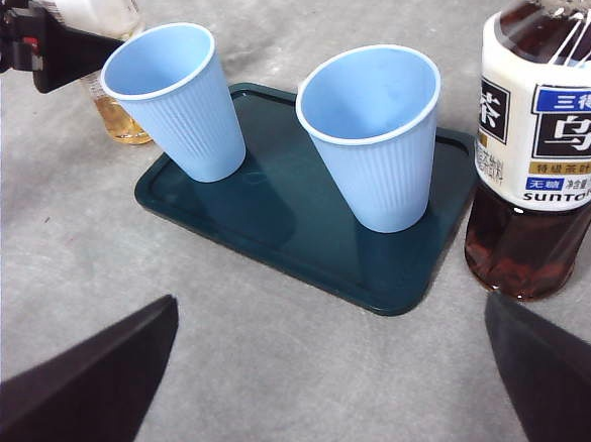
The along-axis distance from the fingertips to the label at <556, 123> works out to 5.9 centimetres.
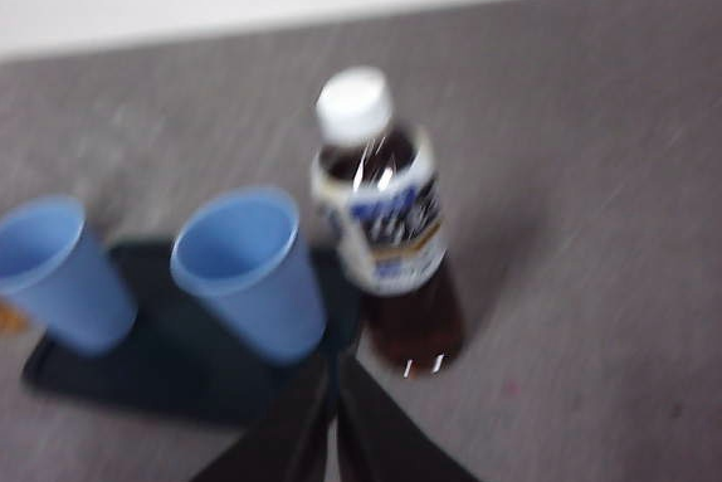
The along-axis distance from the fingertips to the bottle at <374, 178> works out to 13.6 centimetres.
